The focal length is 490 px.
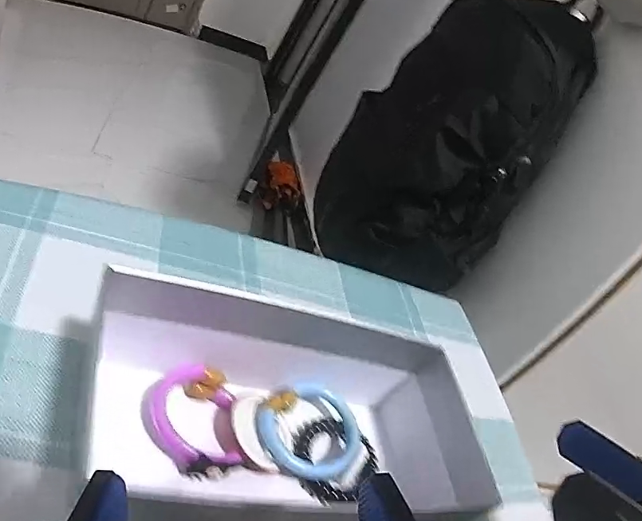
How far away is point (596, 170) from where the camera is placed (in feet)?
1.57

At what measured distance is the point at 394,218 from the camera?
565 millimetres

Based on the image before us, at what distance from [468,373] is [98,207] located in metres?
0.29

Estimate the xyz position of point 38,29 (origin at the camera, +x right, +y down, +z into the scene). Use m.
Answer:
(-1.005, -0.957, 1.516)

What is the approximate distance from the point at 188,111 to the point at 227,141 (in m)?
0.18

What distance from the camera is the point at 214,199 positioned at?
3.770 ft

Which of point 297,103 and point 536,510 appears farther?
point 297,103

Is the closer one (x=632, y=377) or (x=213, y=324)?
(x=213, y=324)

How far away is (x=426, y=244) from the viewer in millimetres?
555

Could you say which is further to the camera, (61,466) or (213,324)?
(213,324)

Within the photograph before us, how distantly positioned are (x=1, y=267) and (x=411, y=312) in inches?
11.60

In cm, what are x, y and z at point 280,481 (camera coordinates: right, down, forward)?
(-1.7, 10.1, 20.8)

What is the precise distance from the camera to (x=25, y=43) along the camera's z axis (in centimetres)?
137.9

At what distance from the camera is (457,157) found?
0.51 meters

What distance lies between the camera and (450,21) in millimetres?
549

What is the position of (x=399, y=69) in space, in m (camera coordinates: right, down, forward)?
(0.108, -0.251, 0.604)

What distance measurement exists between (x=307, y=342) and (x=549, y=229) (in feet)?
1.33

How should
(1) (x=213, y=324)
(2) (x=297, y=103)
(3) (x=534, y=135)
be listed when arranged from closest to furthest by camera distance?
(1) (x=213, y=324)
(3) (x=534, y=135)
(2) (x=297, y=103)

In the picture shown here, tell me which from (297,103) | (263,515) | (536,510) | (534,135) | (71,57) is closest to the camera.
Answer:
(263,515)

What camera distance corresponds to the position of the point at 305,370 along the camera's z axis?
24.4 cm

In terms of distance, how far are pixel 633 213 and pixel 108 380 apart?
48.5 cm

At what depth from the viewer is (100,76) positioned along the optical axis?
1403 millimetres

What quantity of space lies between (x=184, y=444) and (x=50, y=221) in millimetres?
164
